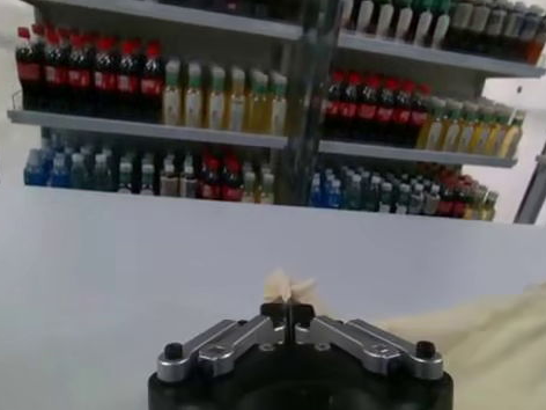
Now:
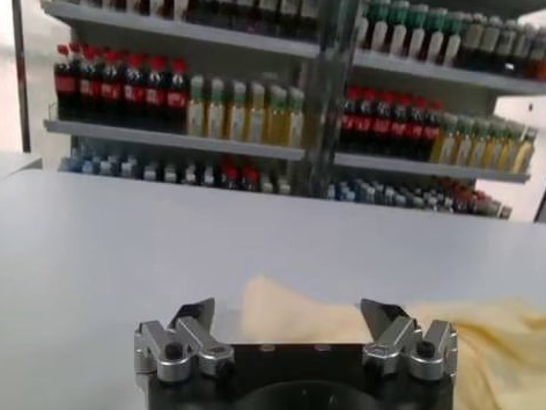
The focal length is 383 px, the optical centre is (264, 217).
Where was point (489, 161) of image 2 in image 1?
[477, 146]
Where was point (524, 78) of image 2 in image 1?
[514, 59]
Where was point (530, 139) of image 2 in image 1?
[518, 123]
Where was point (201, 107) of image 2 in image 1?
[178, 94]
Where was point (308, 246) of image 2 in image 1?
[284, 271]
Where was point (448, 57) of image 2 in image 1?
[436, 38]
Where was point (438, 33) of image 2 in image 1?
[427, 12]
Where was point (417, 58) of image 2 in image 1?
[404, 39]
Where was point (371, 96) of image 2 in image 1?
[357, 80]
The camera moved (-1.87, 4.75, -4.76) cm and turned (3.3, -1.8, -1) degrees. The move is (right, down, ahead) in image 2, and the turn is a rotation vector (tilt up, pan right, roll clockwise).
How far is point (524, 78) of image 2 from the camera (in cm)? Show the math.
Match in image 1: (514, 59)
Lens distortion: small
Corrected for the turn = (514, 59) rotated by (-3.3, 1.8, 1) degrees = (528, 86)
Shift in y = 86 - 78 = 8 px, too small to triangulate
Depth ≈ 149.4 cm
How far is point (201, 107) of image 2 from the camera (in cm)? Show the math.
Match in image 1: (178, 94)
Lens distortion: small
Corrected for the turn = (178, 94) rotated by (-3.3, 1.8, 1) degrees = (194, 117)
Shift in y = 117 - 107 = 10 px
Pixels from centre = 117 - 217 = -100 px
Depth = (focal length · move down - pixels from centre · move ahead) / shift = (383 · 4.75 - (-100) · (-4.76)) / 10 = (1819.25 - 476) / 10 = 1343.25 / 10 = 134.3 cm
